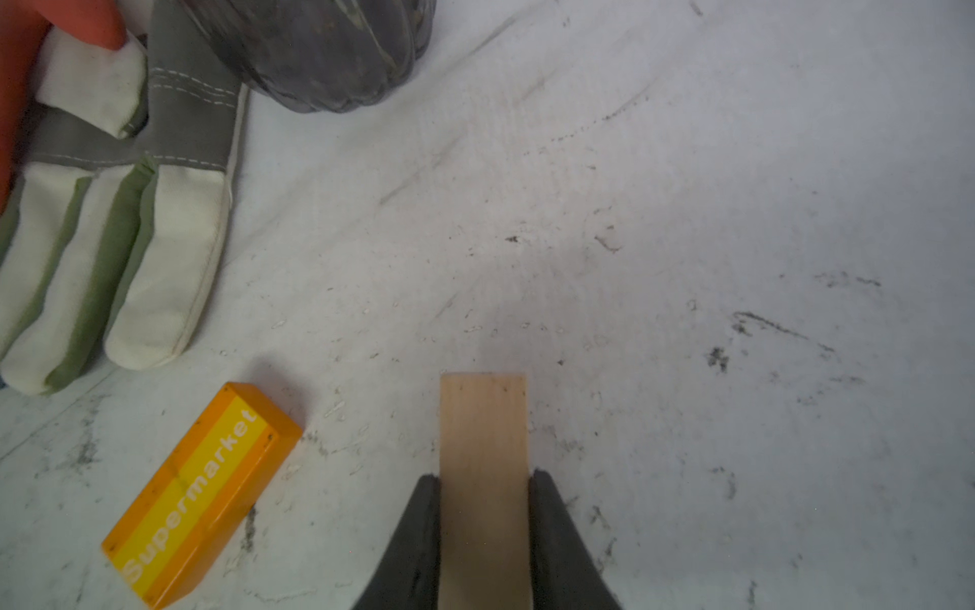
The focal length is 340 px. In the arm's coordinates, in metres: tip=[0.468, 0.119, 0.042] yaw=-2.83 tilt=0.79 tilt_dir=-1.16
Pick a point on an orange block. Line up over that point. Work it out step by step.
Orange block: at (170, 535)
Going straight down, the gripper lands at: (477, 490)
Offset right in the image ≈ -0.098 m
Offset up in the image ≈ -0.014 m
Image right, in the arm's axes = (cos(yaw), sin(yaw)) = (cos(-2.83), sin(-2.83)) = (-0.952, -0.307)
Image up, in the arm's axes = (-sin(yaw), cos(yaw)) = (0.307, -0.952)
Move = offset right × image right + offset up × image up = -0.098 × (-0.952, -0.307) + (-0.014) × (0.307, -0.952) = (0.089, 0.043) m
Goal = tip + move = (0.468, 0.119) + (0.089, 0.043) = (0.557, 0.162) m
Length of the move = √(0.089² + 0.043²) = 0.099 m
Lined up to begin with (within 0.02 m)? 0.099 ≥ 0.02, so no
